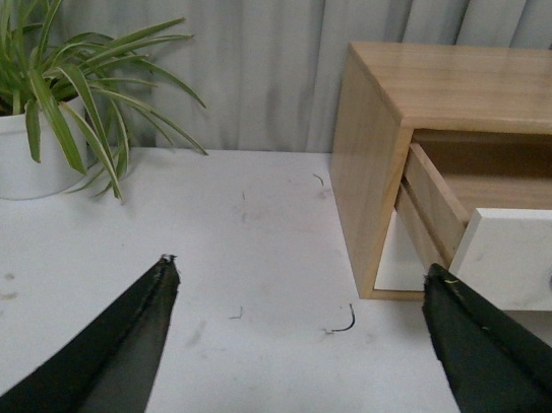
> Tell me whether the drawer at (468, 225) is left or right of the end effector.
For the drawer at (468, 225), it's right.
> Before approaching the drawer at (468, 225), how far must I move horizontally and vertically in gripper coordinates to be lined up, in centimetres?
The gripper should go 11.7 cm to the right and 7.7 cm down.
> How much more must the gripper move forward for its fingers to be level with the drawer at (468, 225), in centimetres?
That'd be 11.6 cm.
